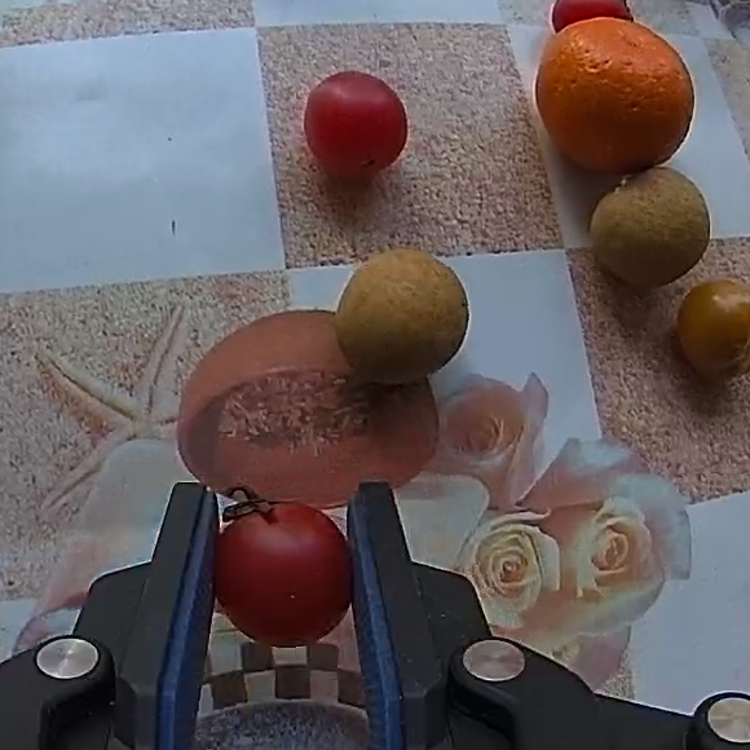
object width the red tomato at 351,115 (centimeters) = 2
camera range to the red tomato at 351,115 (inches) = 6
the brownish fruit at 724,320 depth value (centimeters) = 16
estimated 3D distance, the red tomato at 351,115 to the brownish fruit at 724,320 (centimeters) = 9
